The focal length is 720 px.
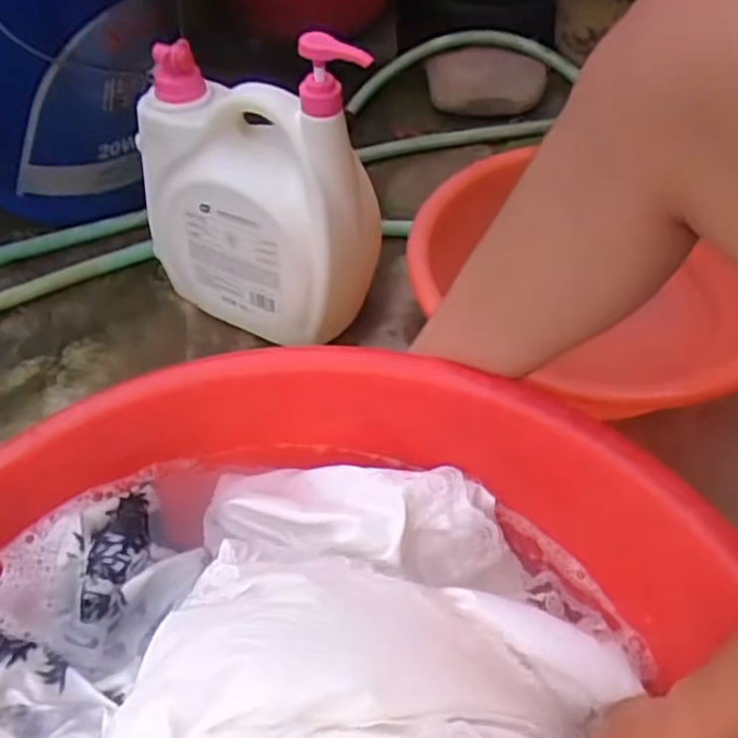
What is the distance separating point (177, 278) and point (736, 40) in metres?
0.652

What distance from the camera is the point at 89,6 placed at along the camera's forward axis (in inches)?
30.65

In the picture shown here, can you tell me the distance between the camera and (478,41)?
1074 millimetres

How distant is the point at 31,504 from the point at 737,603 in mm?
459

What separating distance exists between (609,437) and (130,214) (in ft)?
2.290

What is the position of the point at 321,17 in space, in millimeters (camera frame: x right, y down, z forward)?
(-72, -537, 1108)

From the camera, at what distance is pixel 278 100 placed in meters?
0.656

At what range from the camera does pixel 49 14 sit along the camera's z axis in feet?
2.454

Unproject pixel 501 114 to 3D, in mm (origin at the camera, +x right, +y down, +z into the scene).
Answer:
(199, -380, 1084)

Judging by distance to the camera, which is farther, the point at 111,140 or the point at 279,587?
the point at 111,140

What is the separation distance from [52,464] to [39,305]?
40.7cm

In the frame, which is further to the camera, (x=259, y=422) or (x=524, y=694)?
(x=259, y=422)

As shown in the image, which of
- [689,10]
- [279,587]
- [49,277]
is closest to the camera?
[689,10]

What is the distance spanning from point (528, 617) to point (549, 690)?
51 mm

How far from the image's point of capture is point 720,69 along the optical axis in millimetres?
296

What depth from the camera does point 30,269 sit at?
0.883m

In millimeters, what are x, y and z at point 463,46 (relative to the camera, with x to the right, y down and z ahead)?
(141, -481, 1079)

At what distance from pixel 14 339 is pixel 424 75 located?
0.701 m

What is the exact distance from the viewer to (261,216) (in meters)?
0.689

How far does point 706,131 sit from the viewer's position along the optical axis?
1.023 feet

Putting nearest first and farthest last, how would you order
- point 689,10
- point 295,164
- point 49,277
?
point 689,10 → point 295,164 → point 49,277

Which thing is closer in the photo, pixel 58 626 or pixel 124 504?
pixel 58 626

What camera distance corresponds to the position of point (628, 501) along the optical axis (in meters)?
0.473
